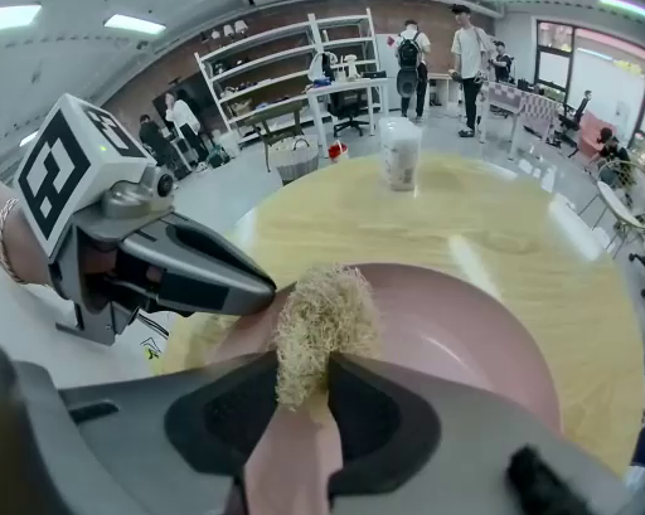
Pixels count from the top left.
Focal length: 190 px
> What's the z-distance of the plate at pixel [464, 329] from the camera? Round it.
The plate at pixel [464, 329] sits about 5 inches away.
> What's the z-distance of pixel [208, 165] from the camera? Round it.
Pixel [208, 165] sits about 121 inches away.
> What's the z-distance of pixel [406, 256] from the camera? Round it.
Pixel [406, 256] sits about 7 inches away.
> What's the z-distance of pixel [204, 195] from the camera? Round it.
Pixel [204, 195] sits about 92 inches away.
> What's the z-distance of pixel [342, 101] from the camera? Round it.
Pixel [342, 101] sits about 86 inches away.
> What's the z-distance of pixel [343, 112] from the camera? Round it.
Pixel [343, 112] sits about 91 inches away.
